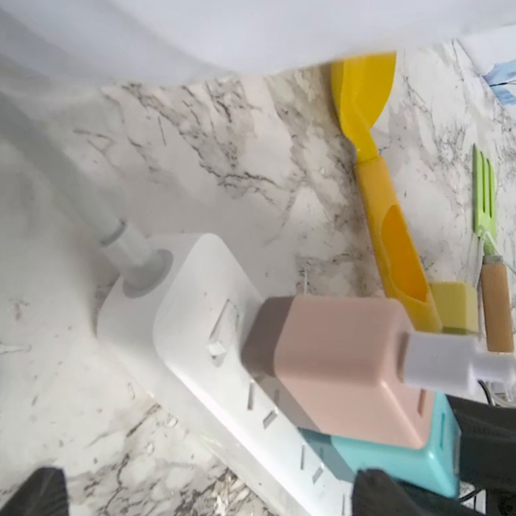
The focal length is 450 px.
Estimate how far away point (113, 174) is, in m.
0.144
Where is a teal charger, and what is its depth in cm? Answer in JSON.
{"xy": [426, 467], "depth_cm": 13.5}
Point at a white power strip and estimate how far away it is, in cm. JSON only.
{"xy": [175, 332], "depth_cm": 12.3}
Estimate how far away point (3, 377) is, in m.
0.117
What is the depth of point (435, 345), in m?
0.121
